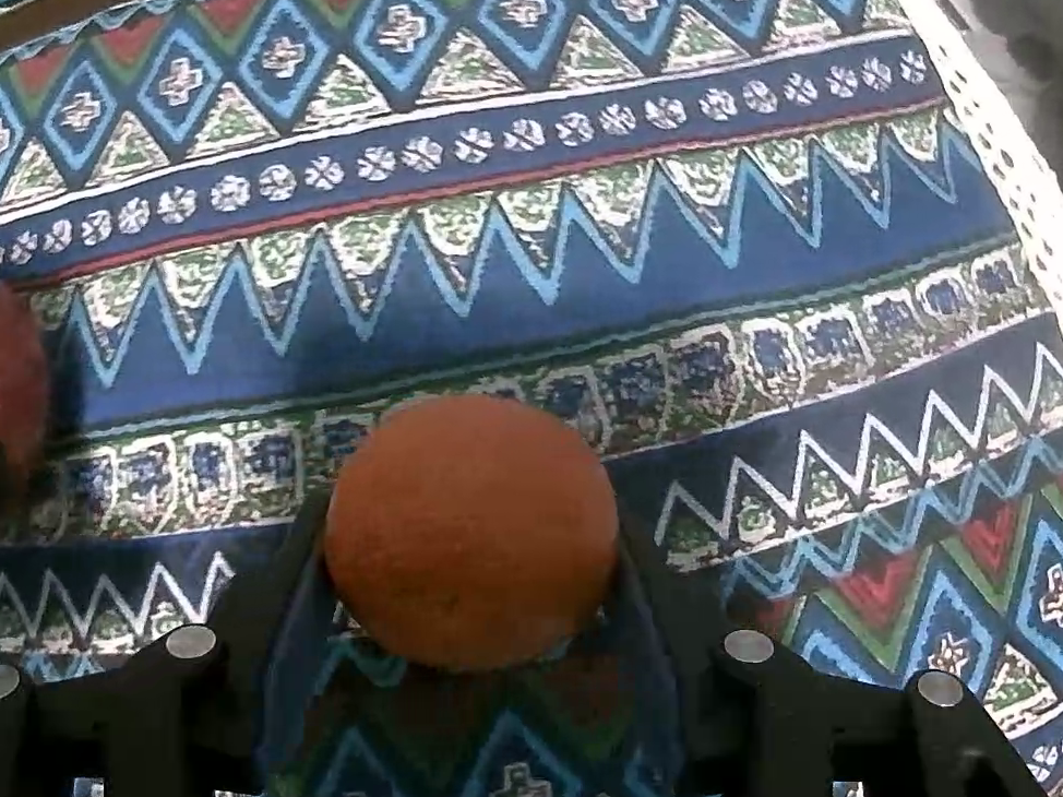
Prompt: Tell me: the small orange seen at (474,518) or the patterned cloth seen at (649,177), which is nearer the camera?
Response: The small orange

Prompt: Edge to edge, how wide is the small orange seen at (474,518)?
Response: ~4.2 cm

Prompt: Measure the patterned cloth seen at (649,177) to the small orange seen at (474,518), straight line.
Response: ~12.3 cm

